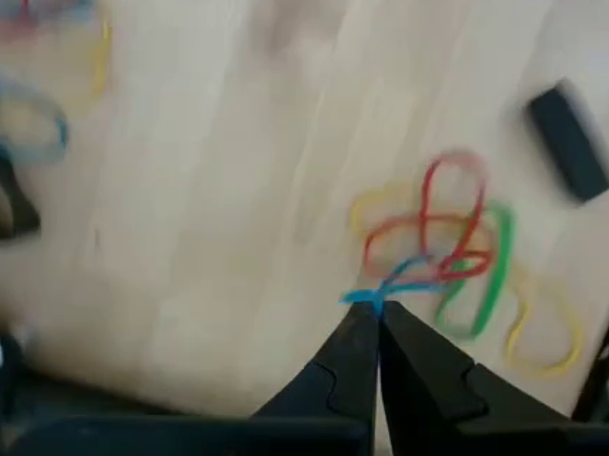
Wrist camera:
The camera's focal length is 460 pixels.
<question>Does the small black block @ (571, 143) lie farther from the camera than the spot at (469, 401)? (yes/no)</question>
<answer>Yes.</answer>
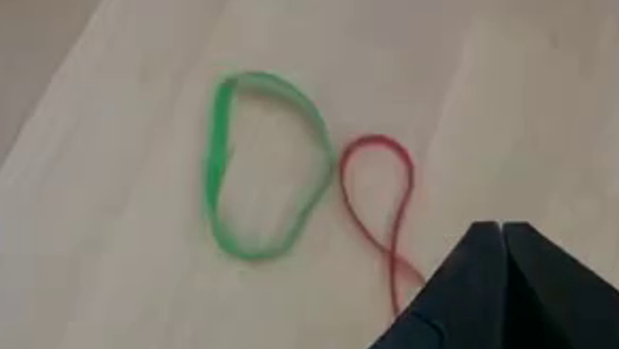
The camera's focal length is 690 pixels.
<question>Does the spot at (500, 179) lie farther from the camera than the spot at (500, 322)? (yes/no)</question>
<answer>Yes.</answer>
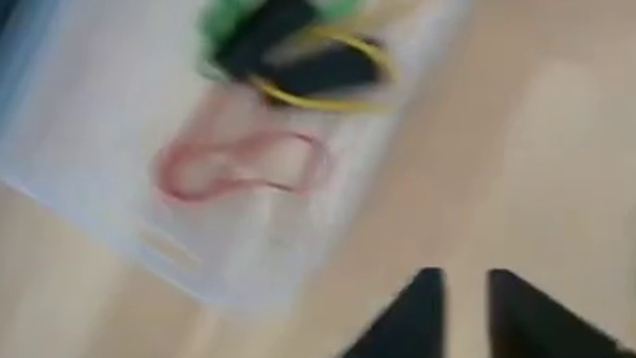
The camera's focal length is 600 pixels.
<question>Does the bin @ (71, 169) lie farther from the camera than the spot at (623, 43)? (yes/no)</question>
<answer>Yes.</answer>
